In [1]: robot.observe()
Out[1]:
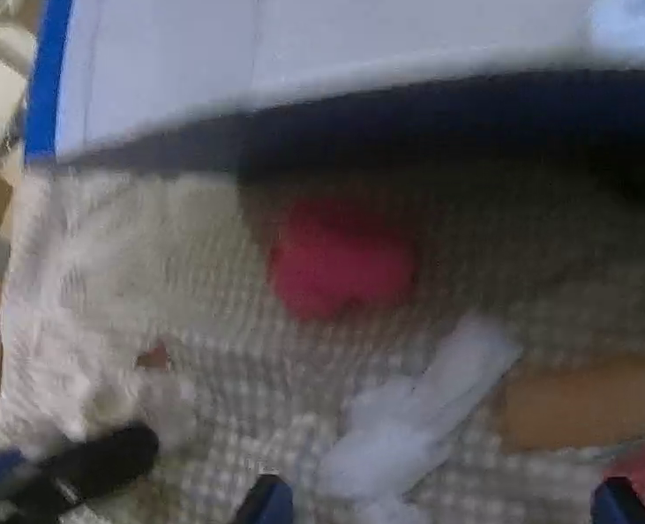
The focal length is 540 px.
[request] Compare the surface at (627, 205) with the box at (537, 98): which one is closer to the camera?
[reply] The box at (537, 98).
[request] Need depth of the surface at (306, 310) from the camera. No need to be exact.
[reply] 0.17 meters.
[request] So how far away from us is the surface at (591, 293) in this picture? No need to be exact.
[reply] 0.14 meters.
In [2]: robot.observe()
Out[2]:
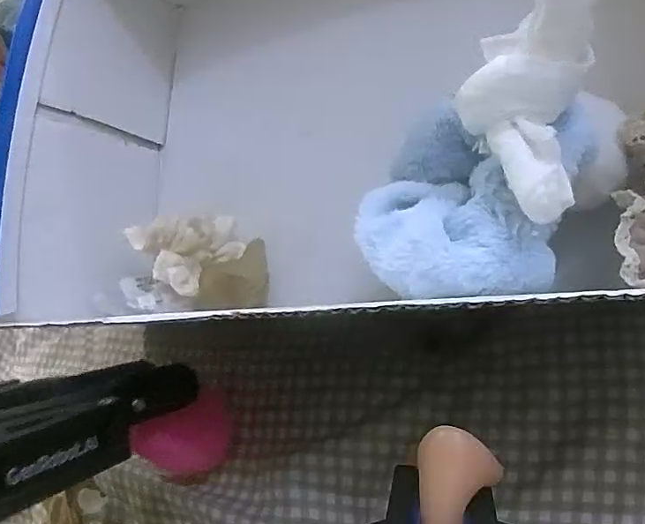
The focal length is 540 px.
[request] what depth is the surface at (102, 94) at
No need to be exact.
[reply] 0.29 meters.
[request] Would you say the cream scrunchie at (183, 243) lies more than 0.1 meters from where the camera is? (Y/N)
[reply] Y.
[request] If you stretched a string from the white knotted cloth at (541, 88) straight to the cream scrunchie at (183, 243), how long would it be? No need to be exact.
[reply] 0.18 meters.
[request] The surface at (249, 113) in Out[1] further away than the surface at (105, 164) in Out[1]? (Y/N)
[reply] N.
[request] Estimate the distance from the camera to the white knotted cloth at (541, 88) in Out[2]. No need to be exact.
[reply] 0.13 meters.
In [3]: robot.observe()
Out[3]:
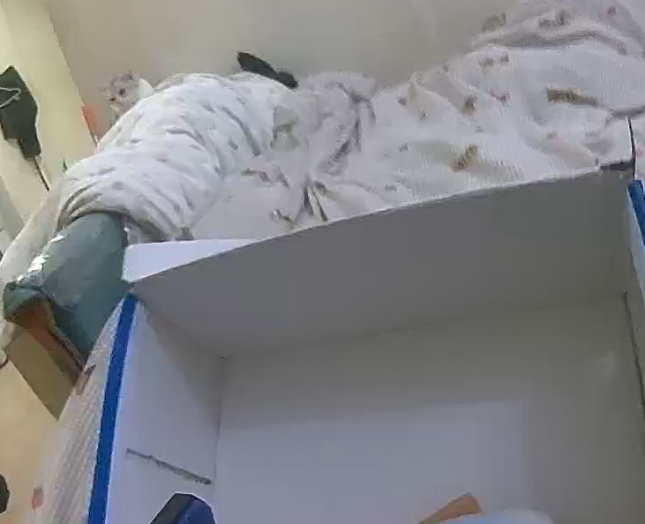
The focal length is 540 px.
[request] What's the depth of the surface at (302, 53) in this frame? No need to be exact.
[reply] 1.59 meters.
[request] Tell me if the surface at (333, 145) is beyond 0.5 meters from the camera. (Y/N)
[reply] Y.
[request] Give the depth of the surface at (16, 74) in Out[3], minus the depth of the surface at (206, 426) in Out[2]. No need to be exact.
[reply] 2.72 meters.
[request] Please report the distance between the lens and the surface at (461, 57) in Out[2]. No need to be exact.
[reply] 0.23 meters.
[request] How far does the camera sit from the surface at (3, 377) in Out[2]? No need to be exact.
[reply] 0.38 meters.
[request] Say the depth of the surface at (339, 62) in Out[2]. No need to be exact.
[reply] 0.26 meters.
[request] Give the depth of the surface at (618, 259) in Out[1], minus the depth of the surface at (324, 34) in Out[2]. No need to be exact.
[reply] -0.13 meters.
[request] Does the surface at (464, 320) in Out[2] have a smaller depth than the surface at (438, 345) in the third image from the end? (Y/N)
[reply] N.
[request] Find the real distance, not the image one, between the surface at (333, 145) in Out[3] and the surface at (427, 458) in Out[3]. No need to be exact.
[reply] 0.92 meters.
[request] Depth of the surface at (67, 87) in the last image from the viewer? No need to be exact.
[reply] 3.33 meters.
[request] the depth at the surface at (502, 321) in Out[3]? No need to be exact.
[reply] 0.35 meters.
